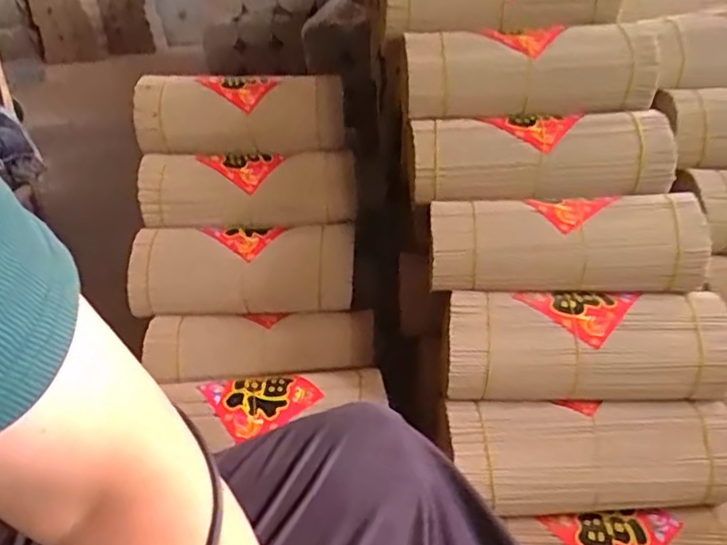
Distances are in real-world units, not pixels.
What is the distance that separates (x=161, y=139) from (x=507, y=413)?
25.42 inches

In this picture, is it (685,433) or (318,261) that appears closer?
(685,433)

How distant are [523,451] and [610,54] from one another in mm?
501

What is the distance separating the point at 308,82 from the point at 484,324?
1.637 feet

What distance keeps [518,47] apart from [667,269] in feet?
1.158

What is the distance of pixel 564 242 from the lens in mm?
759

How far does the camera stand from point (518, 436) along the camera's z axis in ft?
2.340

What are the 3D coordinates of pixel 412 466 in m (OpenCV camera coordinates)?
(0.031, 0.126, 0.410)

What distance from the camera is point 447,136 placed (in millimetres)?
844

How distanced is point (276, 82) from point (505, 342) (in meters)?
0.548

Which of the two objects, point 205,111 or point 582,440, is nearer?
point 582,440

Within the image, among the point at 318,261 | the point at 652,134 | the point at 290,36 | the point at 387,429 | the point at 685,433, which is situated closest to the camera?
the point at 387,429

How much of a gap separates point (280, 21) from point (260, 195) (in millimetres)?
1574

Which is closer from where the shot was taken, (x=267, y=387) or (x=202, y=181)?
(x=267, y=387)

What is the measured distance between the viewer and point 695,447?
703mm

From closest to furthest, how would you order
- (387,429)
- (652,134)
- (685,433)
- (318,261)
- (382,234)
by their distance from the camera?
(387,429), (685,433), (652,134), (318,261), (382,234)

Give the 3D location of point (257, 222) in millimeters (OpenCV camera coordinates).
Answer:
(-155, -72, 928)

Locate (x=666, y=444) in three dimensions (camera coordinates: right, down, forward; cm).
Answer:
(33.7, 19.1, 70.6)

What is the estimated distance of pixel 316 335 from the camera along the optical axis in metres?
0.892

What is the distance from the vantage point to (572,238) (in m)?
0.761

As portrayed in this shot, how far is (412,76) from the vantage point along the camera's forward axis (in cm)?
83.9

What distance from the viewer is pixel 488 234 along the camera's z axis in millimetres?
761

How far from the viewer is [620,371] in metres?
0.718
